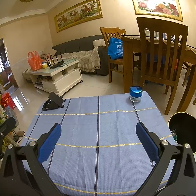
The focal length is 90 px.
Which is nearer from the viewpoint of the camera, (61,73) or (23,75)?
(61,73)

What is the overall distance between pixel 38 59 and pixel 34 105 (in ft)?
3.126

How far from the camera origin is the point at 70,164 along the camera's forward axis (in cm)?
22.9

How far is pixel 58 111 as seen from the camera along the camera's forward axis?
447mm

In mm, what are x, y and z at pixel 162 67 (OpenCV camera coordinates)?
(569, -268, 641)

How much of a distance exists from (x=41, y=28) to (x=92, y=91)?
3.418 m

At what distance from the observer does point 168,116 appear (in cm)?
79.2

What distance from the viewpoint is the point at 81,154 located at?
0.257 meters

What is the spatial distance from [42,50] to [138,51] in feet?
11.471

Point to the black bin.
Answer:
(187, 132)

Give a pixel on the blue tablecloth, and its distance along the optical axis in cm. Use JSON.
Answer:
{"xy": [97, 128], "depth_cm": 33.6}

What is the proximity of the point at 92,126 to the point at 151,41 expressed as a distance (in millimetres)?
709

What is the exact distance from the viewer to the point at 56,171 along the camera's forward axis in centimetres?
20.7

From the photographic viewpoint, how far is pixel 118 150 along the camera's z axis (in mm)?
252

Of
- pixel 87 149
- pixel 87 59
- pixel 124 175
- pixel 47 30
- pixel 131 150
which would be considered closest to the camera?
pixel 124 175

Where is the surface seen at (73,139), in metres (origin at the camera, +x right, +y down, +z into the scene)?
(-0.090, 0.151, 0.309)

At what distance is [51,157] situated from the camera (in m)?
0.249

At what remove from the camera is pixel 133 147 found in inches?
9.75

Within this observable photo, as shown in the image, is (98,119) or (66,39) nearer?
(98,119)

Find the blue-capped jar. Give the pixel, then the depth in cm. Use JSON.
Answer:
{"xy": [136, 94], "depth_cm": 39.3}
